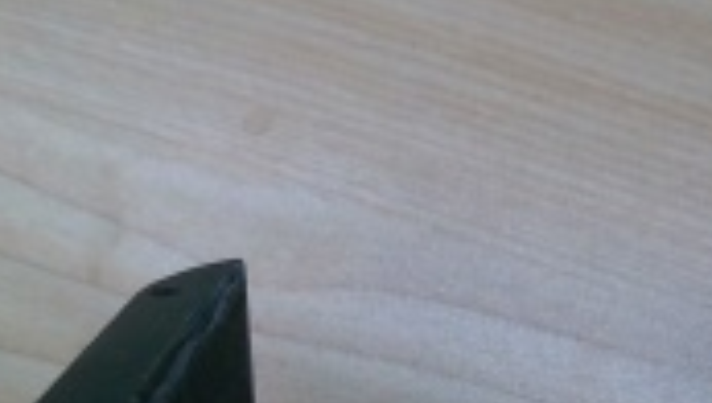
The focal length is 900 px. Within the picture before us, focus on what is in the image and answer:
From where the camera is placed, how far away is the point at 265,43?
0.549ft

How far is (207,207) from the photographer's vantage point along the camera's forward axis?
149 mm

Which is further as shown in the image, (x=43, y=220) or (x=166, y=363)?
(x=43, y=220)

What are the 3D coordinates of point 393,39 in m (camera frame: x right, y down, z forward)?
(0.007, -0.029, 0.165)

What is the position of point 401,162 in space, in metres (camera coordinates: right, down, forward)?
(0.008, -0.006, 0.150)

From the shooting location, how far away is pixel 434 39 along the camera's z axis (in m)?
0.164

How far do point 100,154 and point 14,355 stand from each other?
0.121 ft

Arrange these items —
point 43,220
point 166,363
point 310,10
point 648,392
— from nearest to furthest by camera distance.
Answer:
point 166,363 → point 648,392 → point 43,220 → point 310,10

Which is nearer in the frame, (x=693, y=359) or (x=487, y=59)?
(x=693, y=359)

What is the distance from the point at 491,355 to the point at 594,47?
0.063 metres

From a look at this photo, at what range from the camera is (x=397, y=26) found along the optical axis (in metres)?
0.167

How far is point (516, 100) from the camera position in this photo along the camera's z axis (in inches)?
6.08

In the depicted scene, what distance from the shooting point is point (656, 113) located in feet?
0.492

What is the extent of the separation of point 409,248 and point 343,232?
0.011 metres

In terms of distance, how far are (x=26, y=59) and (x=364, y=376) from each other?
3.50 inches

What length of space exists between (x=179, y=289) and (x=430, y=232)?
0.188 ft

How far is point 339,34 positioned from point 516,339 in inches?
2.67

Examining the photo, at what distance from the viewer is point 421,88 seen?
0.518 feet

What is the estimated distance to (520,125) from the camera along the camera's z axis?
151 mm

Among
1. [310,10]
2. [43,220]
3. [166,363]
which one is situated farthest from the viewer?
[310,10]

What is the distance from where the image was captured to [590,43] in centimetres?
16.0

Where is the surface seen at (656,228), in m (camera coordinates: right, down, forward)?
(0.048, 0.004, 0.138)

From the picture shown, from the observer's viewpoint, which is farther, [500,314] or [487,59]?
[487,59]
